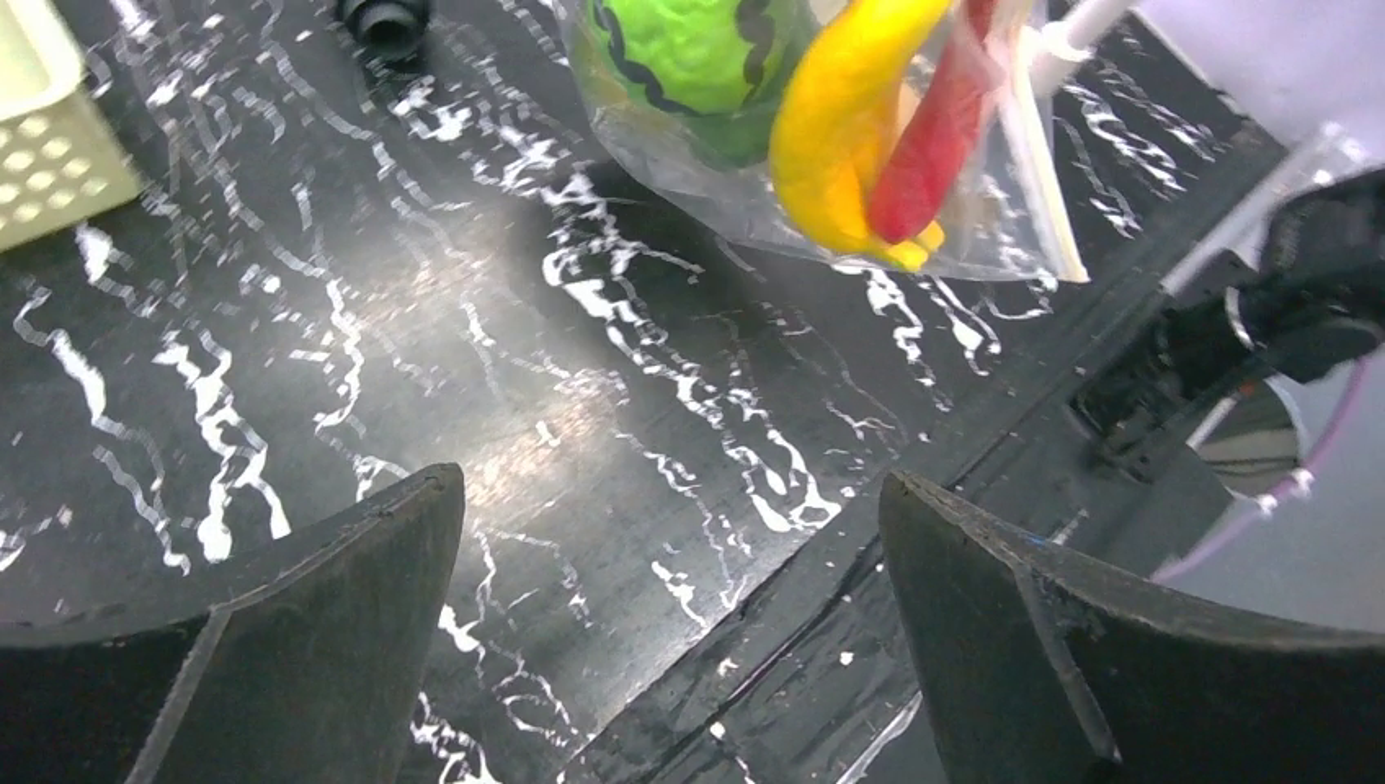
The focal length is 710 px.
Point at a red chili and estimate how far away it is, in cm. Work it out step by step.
Location: (939, 138)
Edge pixels: (886, 241), (975, 68)
Size in pixels = √((975 − 886)² + (241 − 68)²) = 195 px
Actual size ≈ 8.4 cm
Depth = focal length × actual size ÷ size in pixels = 710 × 8.4 ÷ 195 = 30.6 cm
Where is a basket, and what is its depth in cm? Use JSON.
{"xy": [69, 178], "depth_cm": 32.9}
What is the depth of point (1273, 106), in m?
0.588
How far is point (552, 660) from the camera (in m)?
0.341
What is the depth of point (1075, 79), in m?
0.538
